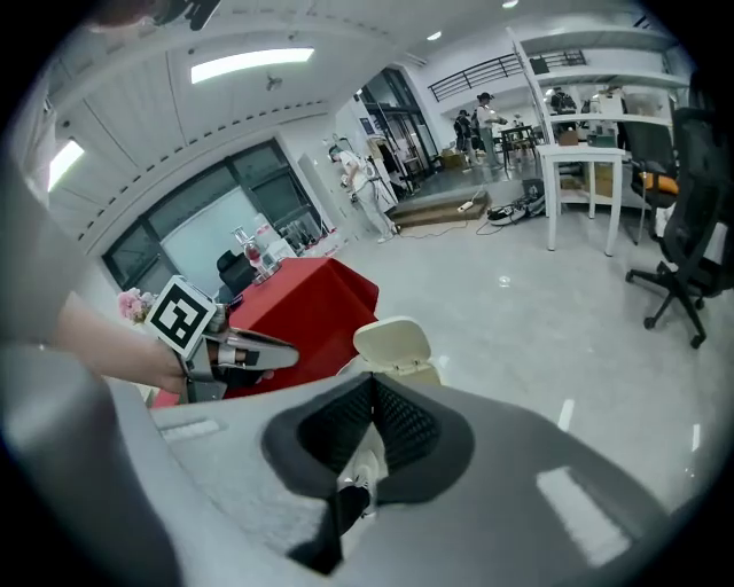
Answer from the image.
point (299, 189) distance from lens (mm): 2887
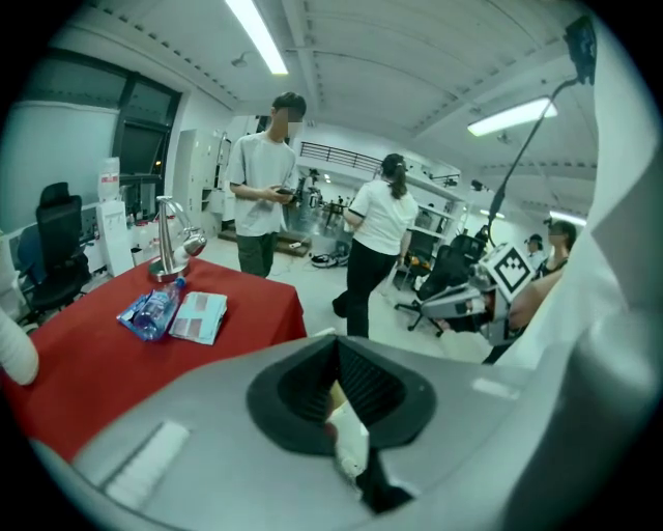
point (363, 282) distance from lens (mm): 1107
